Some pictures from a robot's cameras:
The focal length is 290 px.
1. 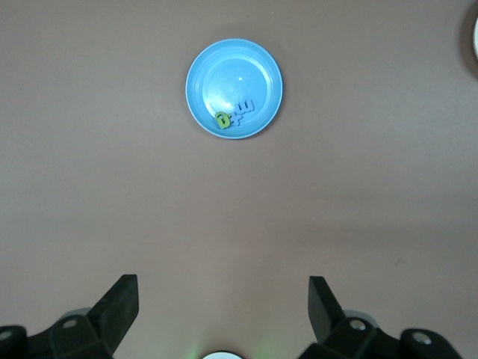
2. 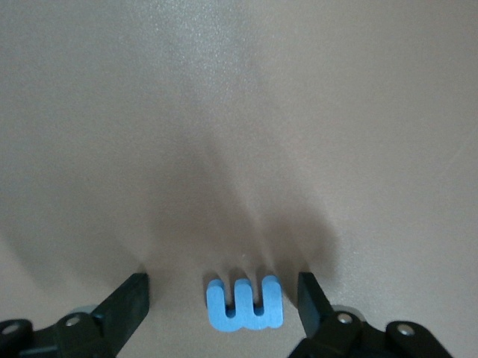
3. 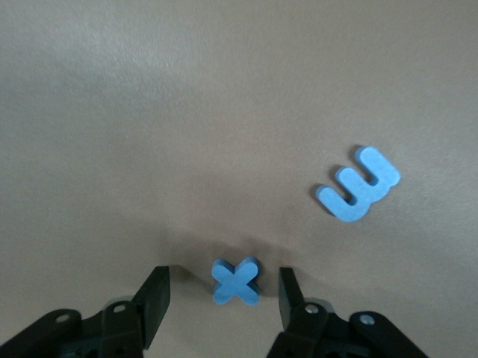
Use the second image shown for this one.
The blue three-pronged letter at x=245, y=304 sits 139mm from the camera.
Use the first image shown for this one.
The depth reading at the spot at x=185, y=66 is 615mm.
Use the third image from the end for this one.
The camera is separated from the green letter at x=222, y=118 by 610mm.
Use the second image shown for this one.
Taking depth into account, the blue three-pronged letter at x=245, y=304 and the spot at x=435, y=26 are 160mm apart.
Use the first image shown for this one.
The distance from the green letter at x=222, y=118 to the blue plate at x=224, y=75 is 91mm.
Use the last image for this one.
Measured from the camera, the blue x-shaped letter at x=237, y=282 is 150mm away.
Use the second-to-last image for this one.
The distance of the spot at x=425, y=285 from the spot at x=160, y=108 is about 158mm.
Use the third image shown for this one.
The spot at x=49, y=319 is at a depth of 104mm.
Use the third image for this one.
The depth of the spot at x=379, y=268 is 152mm.
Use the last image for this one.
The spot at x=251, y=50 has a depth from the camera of 139mm.
